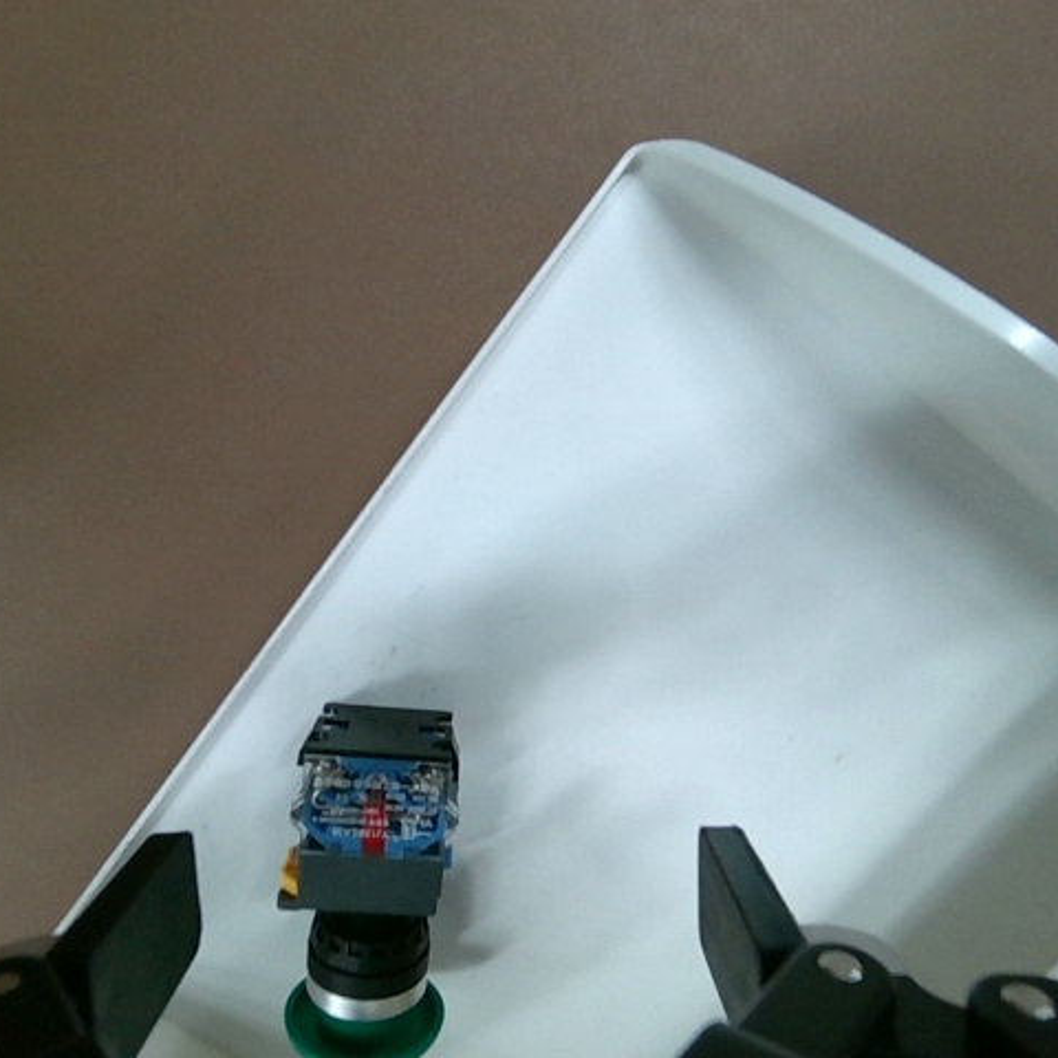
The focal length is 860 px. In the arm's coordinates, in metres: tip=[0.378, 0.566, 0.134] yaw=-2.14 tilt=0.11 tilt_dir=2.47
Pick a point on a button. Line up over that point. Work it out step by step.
Button: pixel (371, 805)
Going straight down, the gripper lands at: (457, 755)
Gap right in the picture ~ -0.019 m
Gap up in the picture ~ -0.007 m
Picture right, in the arm's axes = (cos(yaw), sin(yaw)) = (cos(-2.14), sin(-2.14)) = (-0.539, -0.842)
Picture up, in the arm's axes = (-sin(yaw), cos(yaw)) = (0.842, -0.539)
Move = gap right * picture right + gap up * picture up = -0.019 * (-0.539, -0.842) + (-0.007) * (0.842, -0.539) = (0.004, 0.020) m
Target = tip + move = (0.378, 0.566) + (0.004, 0.020) = (0.382, 0.586) m
Length of the move = sqrt(0.004**2 + 0.020**2) = 0.02040 m
Lined up to begin with (within 0.02 m)? 0.02040 >= 0.02, so no
